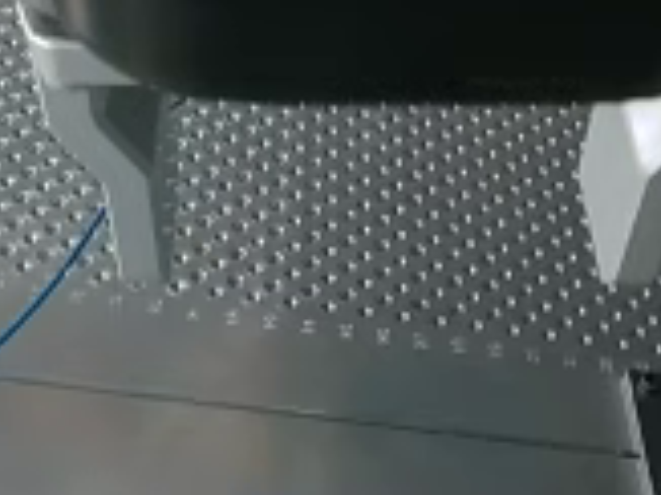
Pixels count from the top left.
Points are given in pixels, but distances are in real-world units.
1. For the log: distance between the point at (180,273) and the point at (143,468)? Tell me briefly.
It comes to 12.1 centimeters.
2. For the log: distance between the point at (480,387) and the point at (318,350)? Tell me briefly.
It comes to 8.4 centimeters.
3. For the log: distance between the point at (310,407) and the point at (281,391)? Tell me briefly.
It comes to 1.6 centimeters.
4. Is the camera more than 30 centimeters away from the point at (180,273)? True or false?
true
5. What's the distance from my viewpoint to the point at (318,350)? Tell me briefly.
Looks like 62.7 centimeters.
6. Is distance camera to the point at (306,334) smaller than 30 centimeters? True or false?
false
